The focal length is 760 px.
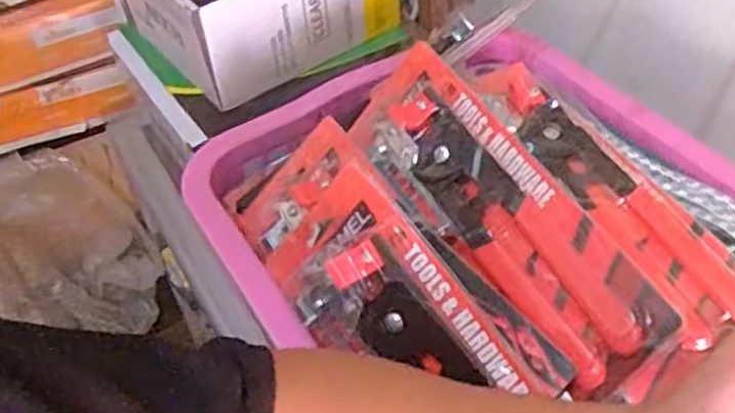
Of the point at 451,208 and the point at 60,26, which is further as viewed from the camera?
the point at 60,26

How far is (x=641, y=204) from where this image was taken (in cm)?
45.1

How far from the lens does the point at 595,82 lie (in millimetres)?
582

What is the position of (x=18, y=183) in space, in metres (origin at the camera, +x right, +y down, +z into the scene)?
(-0.378, -0.025, 0.824)

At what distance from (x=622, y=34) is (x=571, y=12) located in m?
0.088

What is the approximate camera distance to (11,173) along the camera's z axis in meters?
0.825

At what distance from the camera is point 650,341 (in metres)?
0.380

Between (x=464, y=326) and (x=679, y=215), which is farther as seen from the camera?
(x=679, y=215)

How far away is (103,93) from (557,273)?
60.3 cm

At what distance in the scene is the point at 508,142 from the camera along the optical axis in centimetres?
45.7

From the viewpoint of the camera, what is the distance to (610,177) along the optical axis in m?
0.464

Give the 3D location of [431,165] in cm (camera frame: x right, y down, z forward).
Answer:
(3.9, -2.6, 46.5)

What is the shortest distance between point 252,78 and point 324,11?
0.270 ft

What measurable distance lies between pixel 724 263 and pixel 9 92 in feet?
2.315

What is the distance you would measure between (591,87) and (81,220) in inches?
22.52

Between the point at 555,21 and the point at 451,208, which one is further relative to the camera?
the point at 555,21

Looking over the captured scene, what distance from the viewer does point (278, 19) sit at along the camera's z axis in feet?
1.974

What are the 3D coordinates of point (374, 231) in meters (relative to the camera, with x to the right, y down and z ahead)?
(0.004, 0.013, 0.407)

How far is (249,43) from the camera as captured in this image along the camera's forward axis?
60.2cm

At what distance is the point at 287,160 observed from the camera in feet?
1.744

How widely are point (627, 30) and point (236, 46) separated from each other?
0.366 meters

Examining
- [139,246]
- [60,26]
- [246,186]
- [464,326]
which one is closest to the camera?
[464,326]

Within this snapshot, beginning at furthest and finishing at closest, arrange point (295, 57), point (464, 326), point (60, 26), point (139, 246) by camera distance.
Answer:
point (139, 246) → point (60, 26) → point (295, 57) → point (464, 326)
